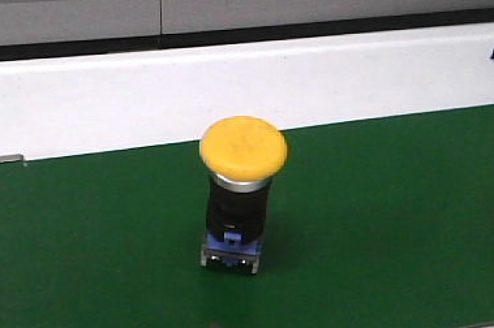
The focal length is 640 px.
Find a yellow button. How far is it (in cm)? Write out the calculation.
Position in the image: (243, 147)
Edges: (200, 149), (287, 149)
Apparent size = 287 - 200 = 87 px
Physical size ≈ 3.6 cm
Depth = focal length · physical size / apparent size = 640 · 3.6 / 87 = 26.5 cm
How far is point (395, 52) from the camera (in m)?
0.551
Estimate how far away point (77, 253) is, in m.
0.329
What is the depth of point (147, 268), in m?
0.324
